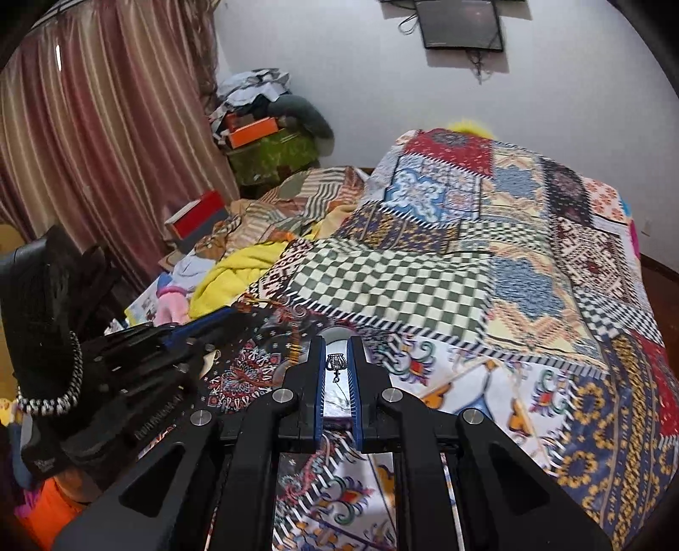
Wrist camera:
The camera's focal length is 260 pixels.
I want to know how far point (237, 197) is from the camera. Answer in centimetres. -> 171.1 centimetres
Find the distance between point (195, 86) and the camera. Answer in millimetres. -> 1282 millimetres
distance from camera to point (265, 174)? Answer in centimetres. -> 149.6 centimetres
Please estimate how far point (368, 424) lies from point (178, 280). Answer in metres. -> 0.834 metres
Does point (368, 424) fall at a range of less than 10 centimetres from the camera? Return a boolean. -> true
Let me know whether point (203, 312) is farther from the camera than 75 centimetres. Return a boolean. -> false
